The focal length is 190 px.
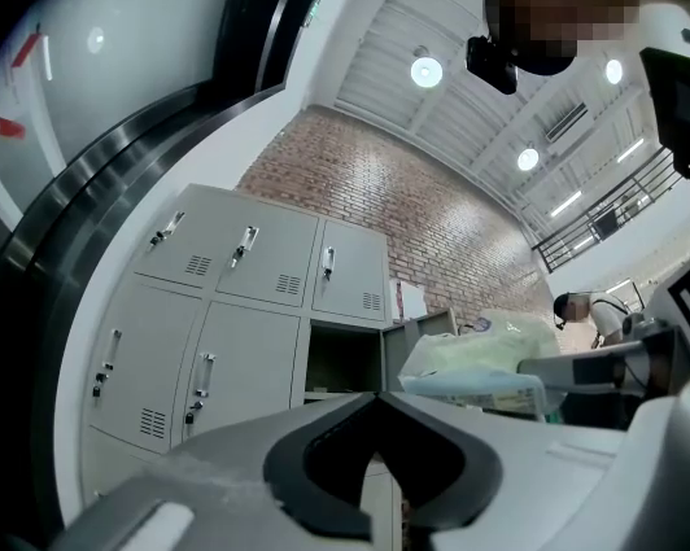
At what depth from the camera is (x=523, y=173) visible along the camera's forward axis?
3262mm

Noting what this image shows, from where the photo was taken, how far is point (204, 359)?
424 millimetres

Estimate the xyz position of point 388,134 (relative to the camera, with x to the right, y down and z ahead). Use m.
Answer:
(0.715, -2.546, 3.061)

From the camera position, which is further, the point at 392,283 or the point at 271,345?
the point at 392,283

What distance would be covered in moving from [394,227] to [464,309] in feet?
2.981

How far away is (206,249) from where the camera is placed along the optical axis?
0.580 metres

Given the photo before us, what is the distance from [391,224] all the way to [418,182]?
1.171 meters

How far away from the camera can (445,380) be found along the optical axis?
0.147 meters

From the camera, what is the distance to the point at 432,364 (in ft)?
0.567

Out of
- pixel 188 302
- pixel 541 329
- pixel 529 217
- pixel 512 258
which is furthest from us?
pixel 529 217

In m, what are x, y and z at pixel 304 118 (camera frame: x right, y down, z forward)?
(-0.603, -2.169, 2.338)

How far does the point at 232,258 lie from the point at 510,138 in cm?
520.6

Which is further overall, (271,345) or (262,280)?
(262,280)

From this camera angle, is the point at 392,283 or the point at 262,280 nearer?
the point at 262,280

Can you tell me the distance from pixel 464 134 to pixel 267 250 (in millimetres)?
4537

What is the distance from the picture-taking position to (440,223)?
6.395ft

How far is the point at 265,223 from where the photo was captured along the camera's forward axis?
2.334 ft

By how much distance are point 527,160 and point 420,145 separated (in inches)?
79.82

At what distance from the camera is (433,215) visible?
6.511 ft

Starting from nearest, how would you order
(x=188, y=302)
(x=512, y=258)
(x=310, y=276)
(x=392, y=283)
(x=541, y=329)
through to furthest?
(x=541, y=329) < (x=188, y=302) < (x=310, y=276) < (x=392, y=283) < (x=512, y=258)

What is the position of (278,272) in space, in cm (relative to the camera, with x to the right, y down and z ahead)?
(-21.6, -1.0, 62.5)

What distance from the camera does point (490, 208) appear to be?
3.069 meters

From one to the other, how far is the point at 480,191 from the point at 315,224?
13.740 feet
